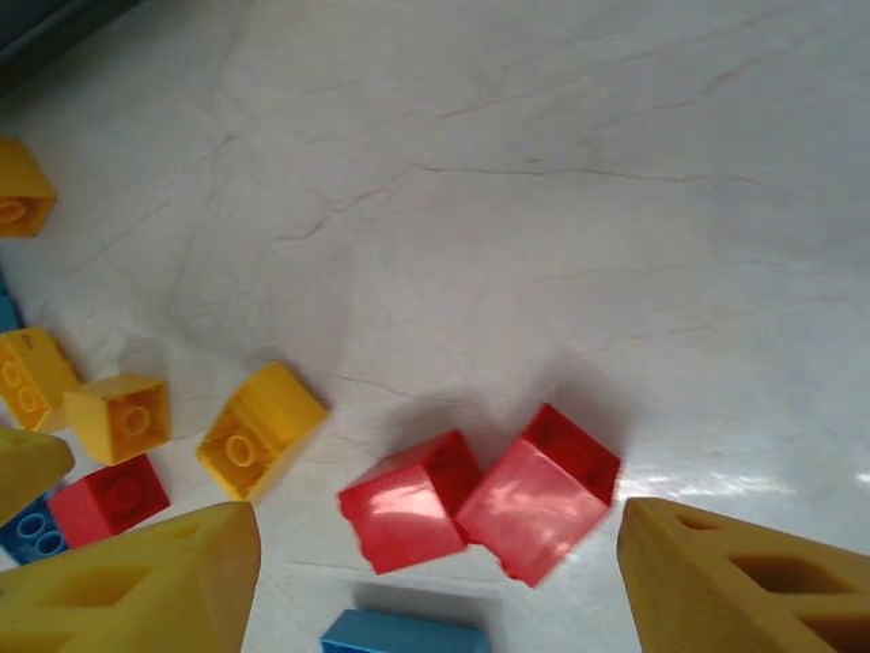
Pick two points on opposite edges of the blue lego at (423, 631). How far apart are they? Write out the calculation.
True size ~ 6.2 cm
Edges: (328, 631), (481, 631)
Size in pixels = 481 - 328 = 153 px
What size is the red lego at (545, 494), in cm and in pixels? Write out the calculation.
True size ~ 4.7 cm
Edges: (496, 554), (592, 438)
Size in pixels = sqrt((592 - 496)**2 + (554 - 438)**2) = 151 px
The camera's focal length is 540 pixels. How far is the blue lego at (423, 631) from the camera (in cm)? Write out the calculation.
Distance = focal length * true size / size in pixels = 540 * 6.2 / 153 = 21.9 cm
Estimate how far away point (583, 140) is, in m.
0.160
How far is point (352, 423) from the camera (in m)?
0.214
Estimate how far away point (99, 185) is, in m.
0.252
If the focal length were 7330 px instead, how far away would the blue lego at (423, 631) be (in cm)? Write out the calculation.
Distance = focal length * true size / size in pixels = 7330 * 6.2 / 153 = 297.0 cm
